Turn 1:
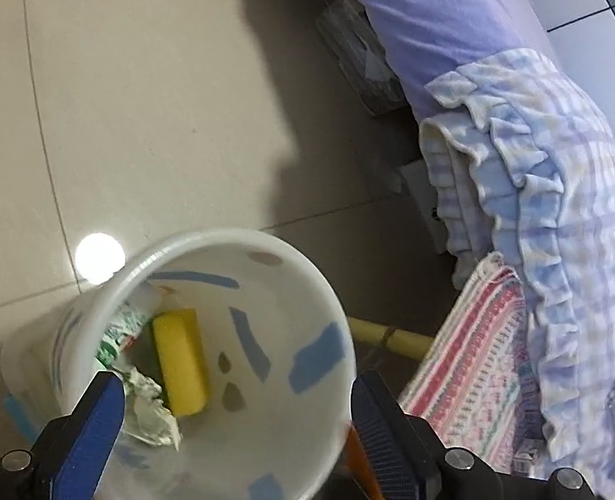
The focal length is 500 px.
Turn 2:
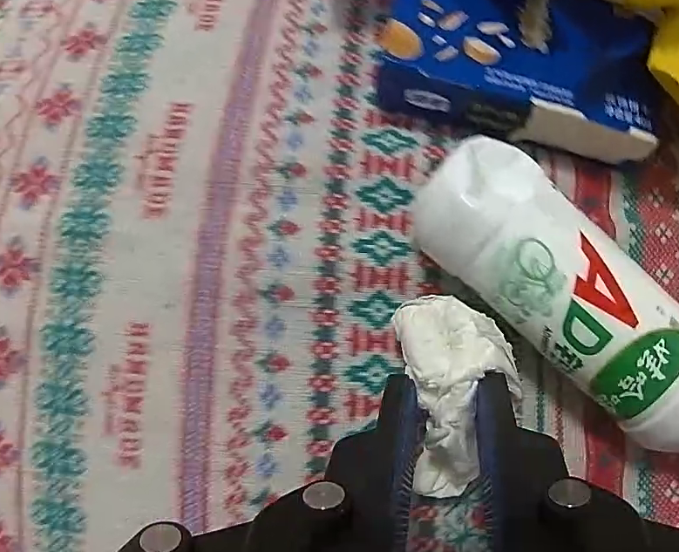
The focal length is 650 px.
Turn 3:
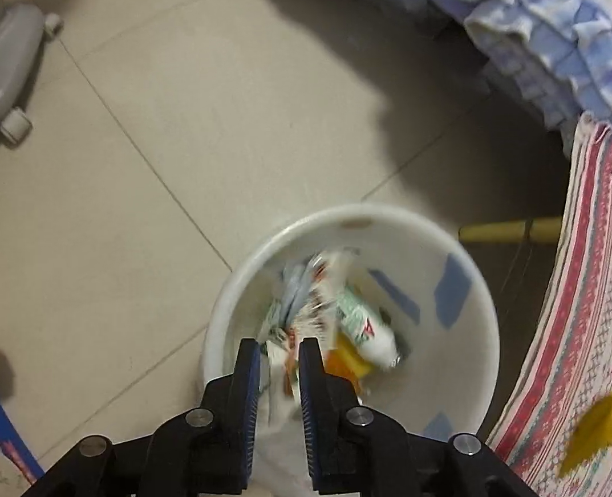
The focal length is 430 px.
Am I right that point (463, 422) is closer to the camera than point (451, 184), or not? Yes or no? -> Yes
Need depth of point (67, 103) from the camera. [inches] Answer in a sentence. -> I'd say 20.7 in.
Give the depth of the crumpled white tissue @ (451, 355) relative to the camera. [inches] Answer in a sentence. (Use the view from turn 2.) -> It's 4.6 in away.
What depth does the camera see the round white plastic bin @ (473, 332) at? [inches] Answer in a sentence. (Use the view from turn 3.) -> I'd estimate 9.0 in.
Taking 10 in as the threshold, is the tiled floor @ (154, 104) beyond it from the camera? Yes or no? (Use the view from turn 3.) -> Yes
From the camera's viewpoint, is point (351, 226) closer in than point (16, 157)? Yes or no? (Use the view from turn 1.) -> No
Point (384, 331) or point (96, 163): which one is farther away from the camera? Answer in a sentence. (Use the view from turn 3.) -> Point (96, 163) is the more distant one.
